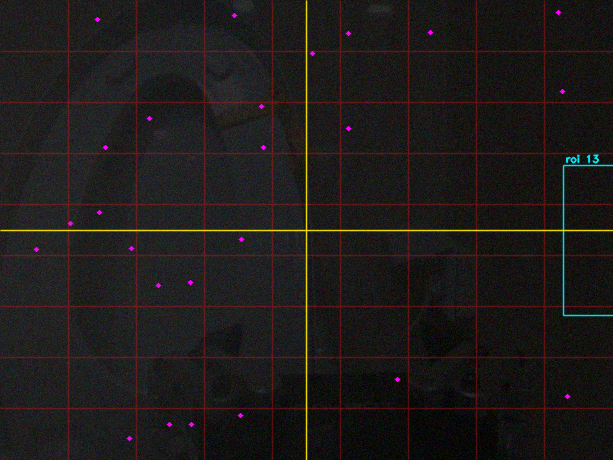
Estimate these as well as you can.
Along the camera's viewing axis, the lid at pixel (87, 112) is 49.0 centimetres out.
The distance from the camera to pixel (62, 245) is 44.5 centimetres.
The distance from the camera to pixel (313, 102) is 76.4 centimetres.
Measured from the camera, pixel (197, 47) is 50.6 centimetres away.
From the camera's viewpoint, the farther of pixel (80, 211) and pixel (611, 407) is pixel (80, 211).
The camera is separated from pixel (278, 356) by 40.2 centimetres.
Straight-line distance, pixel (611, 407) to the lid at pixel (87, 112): 64.7 centimetres.
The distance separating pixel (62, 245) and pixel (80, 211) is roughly 3.7 centimetres.
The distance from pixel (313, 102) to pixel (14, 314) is 55.5 centimetres.
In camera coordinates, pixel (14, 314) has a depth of 42.0 centimetres.
